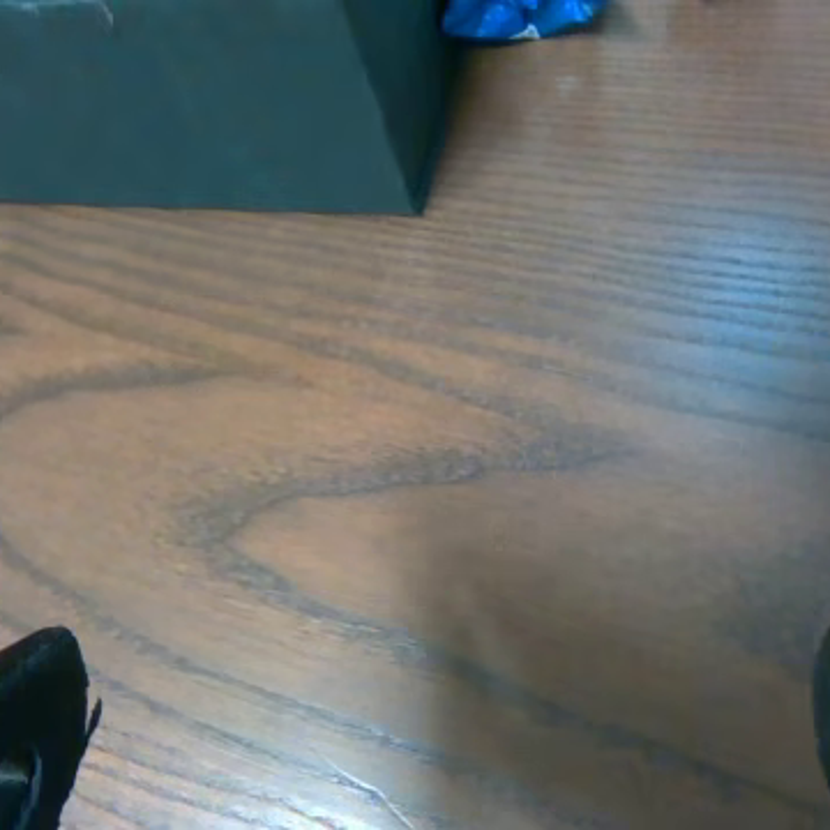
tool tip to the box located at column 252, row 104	159 mm
